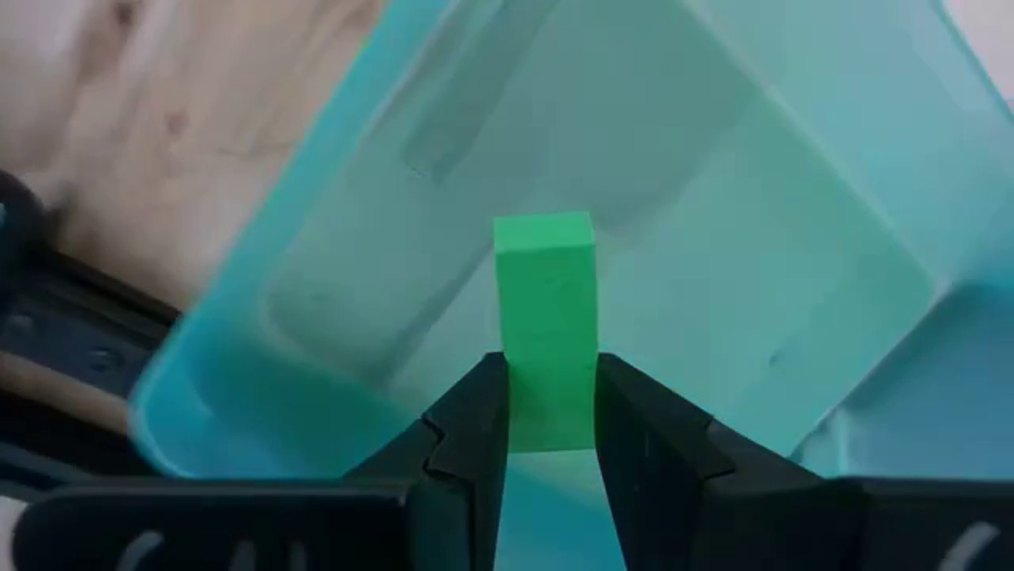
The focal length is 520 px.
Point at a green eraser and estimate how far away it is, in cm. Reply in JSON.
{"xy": [544, 245], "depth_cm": 9.3}
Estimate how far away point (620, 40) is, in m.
0.16
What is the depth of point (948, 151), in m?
0.20
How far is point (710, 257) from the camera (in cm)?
19.9
